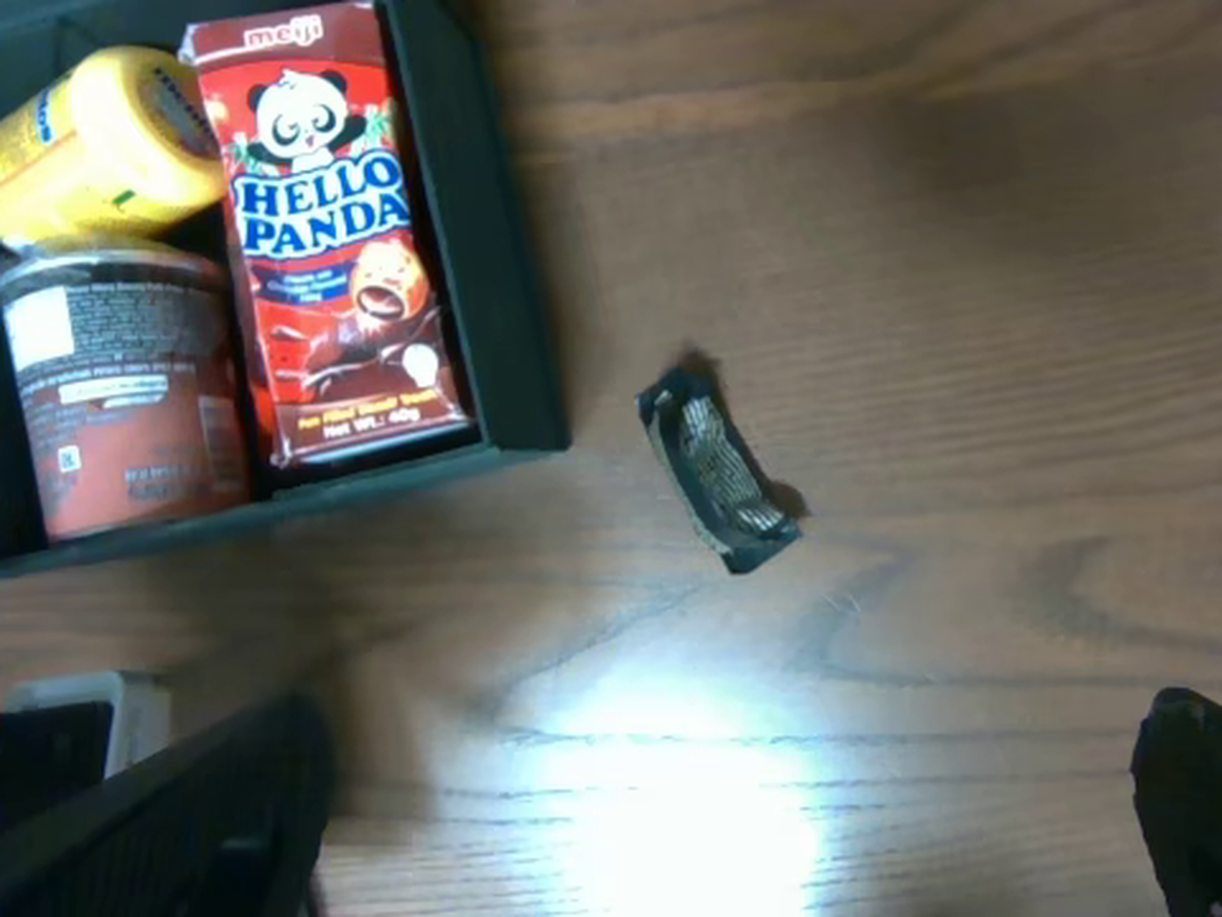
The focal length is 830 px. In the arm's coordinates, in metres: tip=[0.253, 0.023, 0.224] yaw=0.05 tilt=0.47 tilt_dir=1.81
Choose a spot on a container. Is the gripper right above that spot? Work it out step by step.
Container: pixel (95, 164)
Going straight down, the gripper lands at: (789, 564)
Offset right in the image: about -0.239 m
Offset up in the image: about 0.140 m
Image right, in the arm's axes = (cos(yaw), sin(yaw)) = (cos(0.05), sin(0.05)) = (0.999, 0.050)
Image up, in the arm's axes = (-sin(yaw), cos(yaw)) = (-0.050, 0.999)
Move = offset right * image right + offset up * image up = -0.239 * (0.999, 0.050) + 0.140 * (-0.050, 0.999) = (-0.246, 0.128) m
Goal = tip + move = (0.253, 0.023) + (-0.246, 0.128) = (0.007, 0.151) m
Distance to move = sqrt((-0.246)^2 + 0.128^2) = 0.277 m
Lined up (within 0.02 m)? 0.277 >= 0.02, so no
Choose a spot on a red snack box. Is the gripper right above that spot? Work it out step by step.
Red snack box: pixel (334, 284)
Going straight down, the gripper lands at: (789, 564)
Offset right in the image: about -0.139 m
Offset up in the image: about 0.092 m
Image right, in the arm's axes = (cos(yaw), sin(yaw)) = (cos(0.05), sin(0.05)) = (0.999, 0.050)
Image up, in the arm's axes = (-sin(yaw), cos(yaw)) = (-0.050, 0.999)
Move = offset right * image right + offset up * image up = -0.139 * (0.999, 0.050) + 0.092 * (-0.050, 0.999) = (-0.143, 0.085) m
Goal = tip + move = (0.253, 0.023) + (-0.143, 0.085) = (0.110, 0.108) m
Distance to move = sqrt((-0.143)^2 + 0.085^2) = 0.166 m
Lined up (within 0.02 m)? 0.166 >= 0.02, so no
